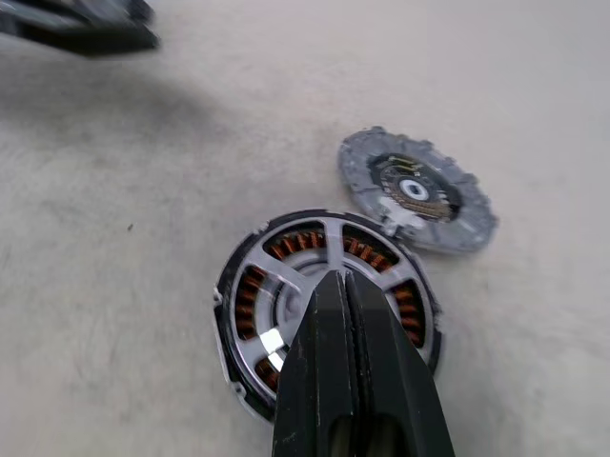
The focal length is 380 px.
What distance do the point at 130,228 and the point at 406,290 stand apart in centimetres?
11.2

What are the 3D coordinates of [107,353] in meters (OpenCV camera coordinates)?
(-0.067, 0.044, 0.127)

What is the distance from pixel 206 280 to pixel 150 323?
2.6cm

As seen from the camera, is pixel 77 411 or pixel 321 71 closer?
pixel 77 411

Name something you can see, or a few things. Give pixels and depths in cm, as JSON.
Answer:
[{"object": "motor housing", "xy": [250, 303], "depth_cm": 11.7}]

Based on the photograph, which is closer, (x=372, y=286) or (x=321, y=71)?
(x=372, y=286)

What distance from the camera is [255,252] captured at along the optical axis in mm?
119

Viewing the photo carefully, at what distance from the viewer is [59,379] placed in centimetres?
12.0

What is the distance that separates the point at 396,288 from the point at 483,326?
0.194 feet

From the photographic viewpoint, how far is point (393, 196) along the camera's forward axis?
16.9 cm

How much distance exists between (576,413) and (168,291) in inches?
6.78

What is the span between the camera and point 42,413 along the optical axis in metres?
0.115

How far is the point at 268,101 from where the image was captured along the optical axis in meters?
0.208

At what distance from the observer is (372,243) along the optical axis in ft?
0.465

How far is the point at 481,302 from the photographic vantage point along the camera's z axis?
16.9 centimetres

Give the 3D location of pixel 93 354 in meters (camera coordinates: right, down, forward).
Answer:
(-0.071, 0.044, 0.126)

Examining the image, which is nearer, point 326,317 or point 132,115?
point 326,317

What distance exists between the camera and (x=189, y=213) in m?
0.161
